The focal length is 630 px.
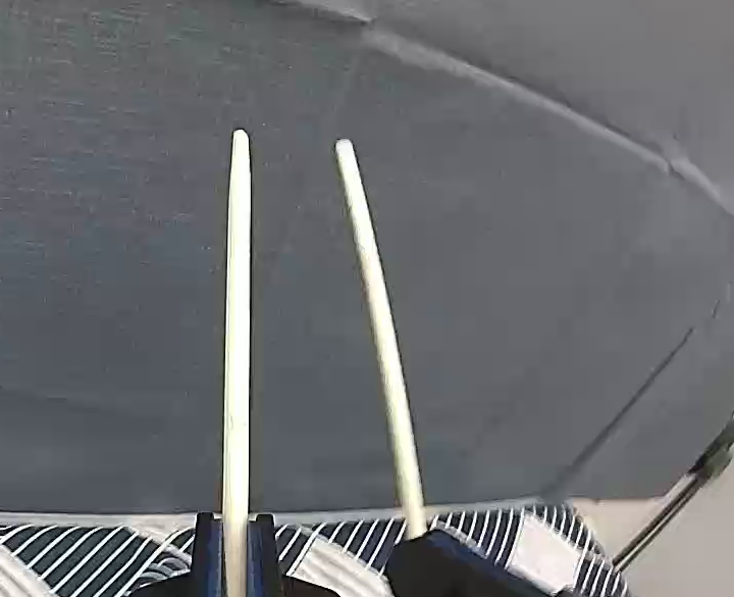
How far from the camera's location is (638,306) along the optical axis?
41.7 centimetres

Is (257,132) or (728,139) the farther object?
(728,139)

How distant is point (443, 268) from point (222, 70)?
155mm

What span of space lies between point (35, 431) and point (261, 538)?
0.236 m

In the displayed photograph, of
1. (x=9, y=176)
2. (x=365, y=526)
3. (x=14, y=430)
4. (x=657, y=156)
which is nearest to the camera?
(x=9, y=176)

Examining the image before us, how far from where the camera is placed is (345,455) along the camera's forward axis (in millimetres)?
392

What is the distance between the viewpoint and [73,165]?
0.216m

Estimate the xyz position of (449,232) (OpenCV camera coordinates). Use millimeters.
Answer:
(41, -33, 311)

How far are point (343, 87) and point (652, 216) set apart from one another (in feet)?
0.742

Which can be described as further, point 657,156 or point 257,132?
point 657,156

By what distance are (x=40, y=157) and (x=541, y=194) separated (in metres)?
0.239

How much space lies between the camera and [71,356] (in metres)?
0.268

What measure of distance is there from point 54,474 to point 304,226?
19.8cm

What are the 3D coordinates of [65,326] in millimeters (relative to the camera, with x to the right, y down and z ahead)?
(-133, 10, 256)

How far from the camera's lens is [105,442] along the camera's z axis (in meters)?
0.309

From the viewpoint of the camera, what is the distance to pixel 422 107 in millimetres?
263

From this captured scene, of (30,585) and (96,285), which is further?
(30,585)

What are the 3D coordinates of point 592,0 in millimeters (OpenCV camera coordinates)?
(113, -142, 262)

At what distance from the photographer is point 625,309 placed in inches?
16.24

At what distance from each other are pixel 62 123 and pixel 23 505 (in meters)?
0.239

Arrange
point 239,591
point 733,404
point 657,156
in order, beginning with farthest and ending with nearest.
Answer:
point 733,404 → point 657,156 → point 239,591

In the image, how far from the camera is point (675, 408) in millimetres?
550

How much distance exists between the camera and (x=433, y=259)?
0.317 meters
